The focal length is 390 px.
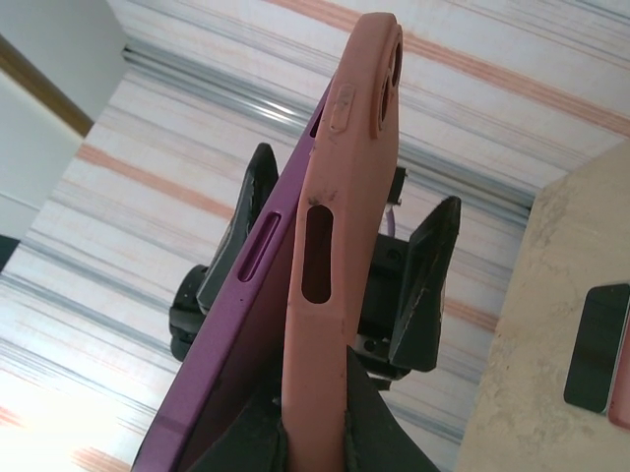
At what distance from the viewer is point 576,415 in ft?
1.445

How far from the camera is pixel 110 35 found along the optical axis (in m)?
1.514

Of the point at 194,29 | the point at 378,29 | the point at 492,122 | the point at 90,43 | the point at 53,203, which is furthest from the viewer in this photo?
the point at 90,43

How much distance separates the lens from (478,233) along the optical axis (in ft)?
2.668

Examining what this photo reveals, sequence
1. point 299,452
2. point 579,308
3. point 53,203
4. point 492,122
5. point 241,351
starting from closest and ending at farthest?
point 299,452 < point 241,351 < point 579,308 < point 492,122 < point 53,203

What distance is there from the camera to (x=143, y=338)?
2.485 ft

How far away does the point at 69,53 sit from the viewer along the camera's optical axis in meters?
1.653

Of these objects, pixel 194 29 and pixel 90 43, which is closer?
pixel 194 29

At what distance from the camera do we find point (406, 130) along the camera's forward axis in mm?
766

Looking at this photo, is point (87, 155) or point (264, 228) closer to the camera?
point (264, 228)

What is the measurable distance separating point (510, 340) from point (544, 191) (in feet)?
0.991

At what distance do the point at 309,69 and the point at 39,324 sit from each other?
72.0 cm

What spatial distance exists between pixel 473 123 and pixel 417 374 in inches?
18.75

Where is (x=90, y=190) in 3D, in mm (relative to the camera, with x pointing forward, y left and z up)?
(823, 475, 93)

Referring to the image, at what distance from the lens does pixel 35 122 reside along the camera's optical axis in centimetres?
192.3

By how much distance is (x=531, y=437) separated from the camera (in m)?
0.499

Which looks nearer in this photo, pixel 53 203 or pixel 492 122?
pixel 492 122

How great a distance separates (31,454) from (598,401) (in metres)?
0.903

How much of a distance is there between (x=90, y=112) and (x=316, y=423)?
2.539 meters

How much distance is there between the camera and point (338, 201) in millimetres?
79

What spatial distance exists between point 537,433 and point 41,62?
2215mm

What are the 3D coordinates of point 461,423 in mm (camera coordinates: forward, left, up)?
(730, -282, -360)

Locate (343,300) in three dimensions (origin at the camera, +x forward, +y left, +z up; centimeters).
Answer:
(7.2, -0.6, -1.2)
